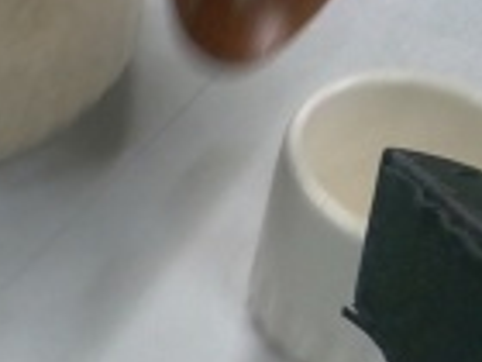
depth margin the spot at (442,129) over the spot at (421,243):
116 millimetres
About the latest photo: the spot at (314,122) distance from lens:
208 millimetres
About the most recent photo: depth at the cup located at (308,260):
198 millimetres
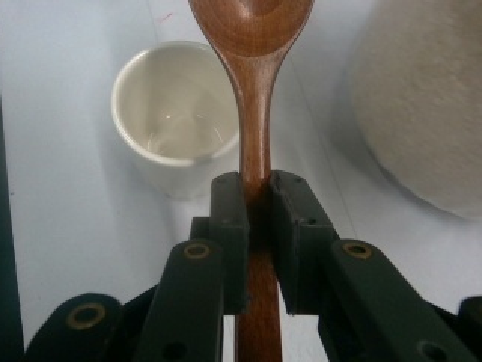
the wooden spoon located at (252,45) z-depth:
94 millimetres
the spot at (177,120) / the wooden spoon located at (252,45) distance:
122 millimetres
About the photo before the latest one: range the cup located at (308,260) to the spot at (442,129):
56 millimetres
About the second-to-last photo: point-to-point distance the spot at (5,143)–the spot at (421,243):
171 millimetres
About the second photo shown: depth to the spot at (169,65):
163 millimetres
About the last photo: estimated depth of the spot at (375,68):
178 millimetres
